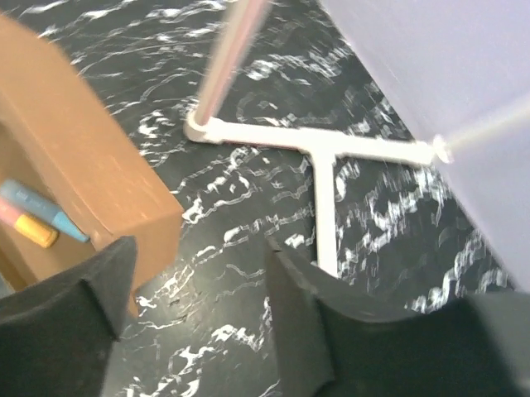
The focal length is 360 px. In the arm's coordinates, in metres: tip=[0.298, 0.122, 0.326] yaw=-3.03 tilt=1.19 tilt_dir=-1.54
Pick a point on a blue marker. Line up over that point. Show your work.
Blue marker: pixel (15, 192)
Where the gripper would land: (153, 293)
Error right in the image ≈ -0.167 m
Error up in the image ≈ 0.113 m
Image right, in the arm's axes = (cos(yaw), sin(yaw)) = (cos(-3.03), sin(-3.03)) = (-0.994, -0.111)
Image up, in the arm's axes = (-sin(yaw), cos(yaw)) = (0.111, -0.994)
Move = error right × image right + error up × image up = -0.167 × (-0.994, -0.111) + 0.113 × (0.111, -0.994) = (0.179, -0.094) m
New position = tip + move = (0.298, 0.122) + (0.179, -0.094) = (0.477, 0.028) m
Distance to move = √(0.179² + (-0.094)²) = 0.202 m
Lined up to begin with (within 0.02 m)? 0.202 ≥ 0.02, so no
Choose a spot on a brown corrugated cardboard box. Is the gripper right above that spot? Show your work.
Brown corrugated cardboard box: pixel (21, 126)
Where the gripper would land: (153, 293)
Error right in the image ≈ -0.097 m
Error up in the image ≈ 0.081 m
Image right, in the arm's axes = (cos(yaw), sin(yaw)) = (cos(-3.03), sin(-3.03)) = (-0.994, -0.111)
Image up, in the arm's axes = (-sin(yaw), cos(yaw)) = (0.111, -0.994)
Move = error right × image right + error up × image up = -0.097 × (-0.994, -0.111) + 0.081 × (0.111, -0.994) = (0.105, -0.070) m
New position = tip + move = (0.298, 0.122) + (0.105, -0.070) = (0.403, 0.052) m
Distance to move = √(0.105² + (-0.070)²) = 0.126 m
Lined up (within 0.02 m)? 0.126 ≥ 0.02, so no
